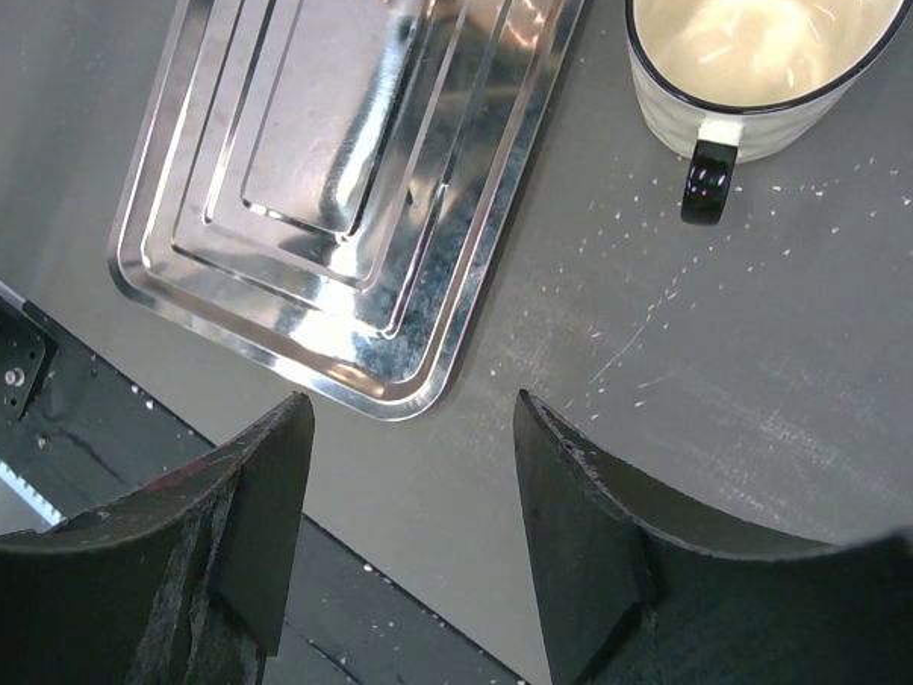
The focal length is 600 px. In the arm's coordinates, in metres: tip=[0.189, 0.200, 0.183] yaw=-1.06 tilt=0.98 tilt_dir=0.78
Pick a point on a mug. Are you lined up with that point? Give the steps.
Mug: at (750, 44)
Going straight down, the gripper lands at: (535, 384)
Gap right in the image ~ 0.103 m
Gap up in the image ~ 0.161 m
Image right, in the arm's axes = (cos(yaw), sin(yaw)) = (cos(-1.06), sin(-1.06)) = (0.489, -0.872)
Image up, in the arm's axes = (-sin(yaw), cos(yaw)) = (0.872, 0.489)
Move = gap right * image right + gap up * image up = 0.103 * (0.489, -0.872) + 0.161 * (0.872, 0.489) = (0.191, -0.011) m
New position = tip + move = (0.189, 0.200) + (0.191, -0.011) = (0.380, 0.189) m
Distance to move = sqrt(0.191**2 + (-0.011)**2) = 0.191 m
Lined up (within 0.02 m)? 0.191 >= 0.02, so no
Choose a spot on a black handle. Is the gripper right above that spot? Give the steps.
Black handle: at (712, 162)
Going straight down, the gripper lands at: (535, 384)
Gap right in the image ~ 0.078 m
Gap up in the image ~ 0.085 m
Image right, in the arm's axes = (cos(yaw), sin(yaw)) = (cos(-1.06), sin(-1.06)) = (0.489, -0.872)
Image up, in the arm's axes = (-sin(yaw), cos(yaw)) = (0.872, 0.489)
Move = gap right * image right + gap up * image up = 0.078 * (0.489, -0.872) + 0.085 * (0.872, 0.489) = (0.112, -0.026) m
New position = tip + move = (0.189, 0.200) + (0.112, -0.026) = (0.301, 0.174) m
Distance to move = sqrt(0.112**2 + (-0.026)**2) = 0.115 m
Lined up (within 0.02 m)? 0.115 >= 0.02, so no
